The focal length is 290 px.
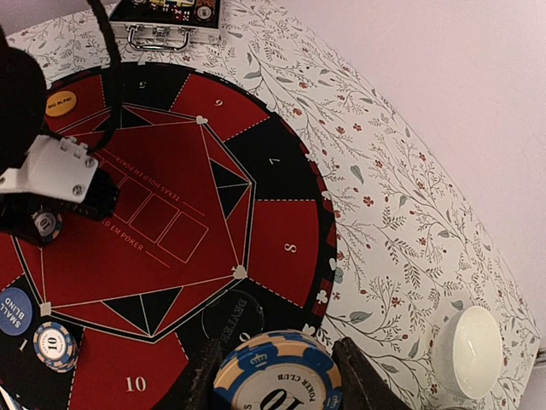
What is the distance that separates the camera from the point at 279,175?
360 millimetres

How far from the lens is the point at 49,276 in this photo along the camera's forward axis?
21.9 cm

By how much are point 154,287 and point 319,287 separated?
0.172 m

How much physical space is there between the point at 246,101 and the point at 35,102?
0.327m

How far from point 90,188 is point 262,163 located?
8.66 inches

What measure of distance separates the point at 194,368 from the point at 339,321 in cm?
25.8

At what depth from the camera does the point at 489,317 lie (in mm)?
289

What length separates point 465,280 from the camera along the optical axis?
0.387m

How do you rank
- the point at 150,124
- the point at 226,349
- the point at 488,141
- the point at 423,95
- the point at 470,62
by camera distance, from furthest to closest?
1. the point at 423,95
2. the point at 488,141
3. the point at 470,62
4. the point at 150,124
5. the point at 226,349

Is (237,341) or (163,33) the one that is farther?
(163,33)

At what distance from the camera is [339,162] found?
0.408m

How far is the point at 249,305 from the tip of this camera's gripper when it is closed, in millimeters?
182

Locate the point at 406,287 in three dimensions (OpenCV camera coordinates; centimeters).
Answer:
(17.4, 11.1, 34.5)

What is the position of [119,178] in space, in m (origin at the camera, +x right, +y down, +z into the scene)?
(-0.172, -0.027, 0.290)

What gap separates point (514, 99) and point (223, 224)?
485 mm

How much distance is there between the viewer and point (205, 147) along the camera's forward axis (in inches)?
13.59

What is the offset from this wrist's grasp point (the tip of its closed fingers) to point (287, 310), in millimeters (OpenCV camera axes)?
(12, 57, 191)

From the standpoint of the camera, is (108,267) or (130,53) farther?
(130,53)

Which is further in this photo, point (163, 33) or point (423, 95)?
point (423, 95)

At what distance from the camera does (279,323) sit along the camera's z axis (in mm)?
275

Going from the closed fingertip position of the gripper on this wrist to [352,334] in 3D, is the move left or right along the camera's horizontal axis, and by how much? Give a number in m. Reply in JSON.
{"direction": "right", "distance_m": 0.086}

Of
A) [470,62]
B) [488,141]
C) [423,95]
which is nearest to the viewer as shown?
[470,62]

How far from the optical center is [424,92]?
1.536 ft

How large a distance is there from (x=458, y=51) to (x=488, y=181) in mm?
238

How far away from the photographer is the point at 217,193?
322 mm

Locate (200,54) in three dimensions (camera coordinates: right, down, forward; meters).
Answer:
(-0.124, -0.249, 0.432)

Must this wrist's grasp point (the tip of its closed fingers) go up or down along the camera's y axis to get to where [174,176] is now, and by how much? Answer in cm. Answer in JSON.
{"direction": "up", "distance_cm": 8.3}
